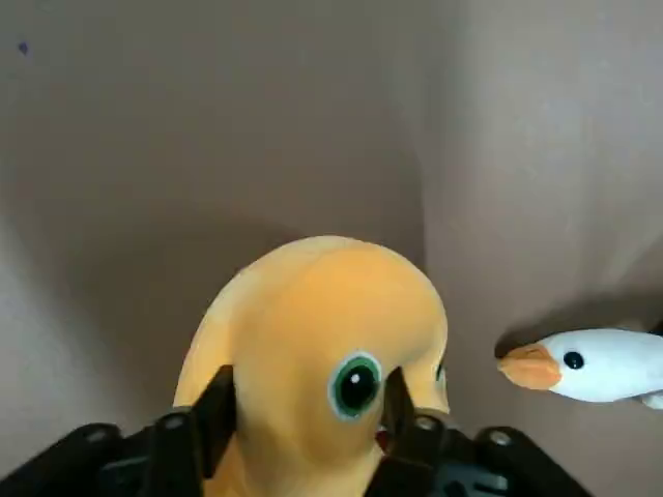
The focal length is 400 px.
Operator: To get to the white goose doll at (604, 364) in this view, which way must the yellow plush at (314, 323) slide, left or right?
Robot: right
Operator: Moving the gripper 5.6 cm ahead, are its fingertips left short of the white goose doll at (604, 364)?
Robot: yes
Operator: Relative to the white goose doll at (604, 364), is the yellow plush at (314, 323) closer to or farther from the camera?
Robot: closer
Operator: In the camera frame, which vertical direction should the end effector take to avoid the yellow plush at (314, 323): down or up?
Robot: down
